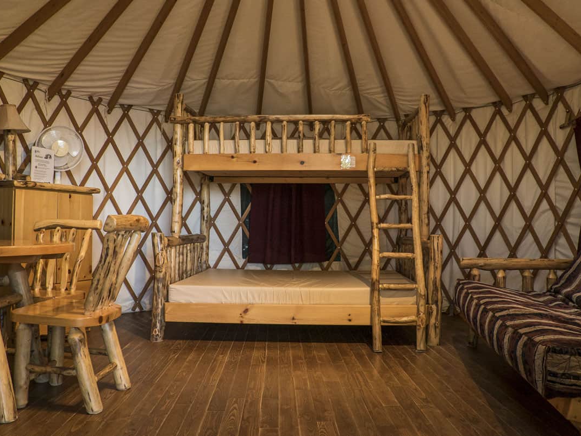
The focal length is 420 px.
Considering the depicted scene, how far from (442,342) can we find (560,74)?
86.6 inches

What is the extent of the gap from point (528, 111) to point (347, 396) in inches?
120

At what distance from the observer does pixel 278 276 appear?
3.38 m

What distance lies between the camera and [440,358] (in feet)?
8.26

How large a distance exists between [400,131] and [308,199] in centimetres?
108

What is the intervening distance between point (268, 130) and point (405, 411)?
203 centimetres

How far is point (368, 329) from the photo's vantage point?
10.8 feet

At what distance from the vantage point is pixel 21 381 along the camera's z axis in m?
1.82

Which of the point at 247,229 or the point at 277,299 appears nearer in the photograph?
the point at 277,299

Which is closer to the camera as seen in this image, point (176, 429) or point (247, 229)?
point (176, 429)

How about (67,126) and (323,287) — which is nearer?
(323,287)

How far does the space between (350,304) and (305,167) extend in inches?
38.9

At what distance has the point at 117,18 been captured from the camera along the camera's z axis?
2.98 meters

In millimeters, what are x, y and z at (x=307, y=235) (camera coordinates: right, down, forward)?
(169, 176, 4141)

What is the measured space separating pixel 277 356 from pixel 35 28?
2685mm

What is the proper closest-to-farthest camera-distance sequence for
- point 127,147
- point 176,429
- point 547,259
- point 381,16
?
point 176,429
point 547,259
point 381,16
point 127,147

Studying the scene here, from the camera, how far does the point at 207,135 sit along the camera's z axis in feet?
9.93

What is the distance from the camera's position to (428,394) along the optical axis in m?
1.96

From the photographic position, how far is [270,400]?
1.88 m

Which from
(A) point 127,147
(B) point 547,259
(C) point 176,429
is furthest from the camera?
(A) point 127,147

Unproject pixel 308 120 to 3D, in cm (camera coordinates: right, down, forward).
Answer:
(14, -72, 306)

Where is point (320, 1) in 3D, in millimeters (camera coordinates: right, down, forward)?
(224, -1587, 3055)

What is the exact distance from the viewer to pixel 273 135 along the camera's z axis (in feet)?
14.0
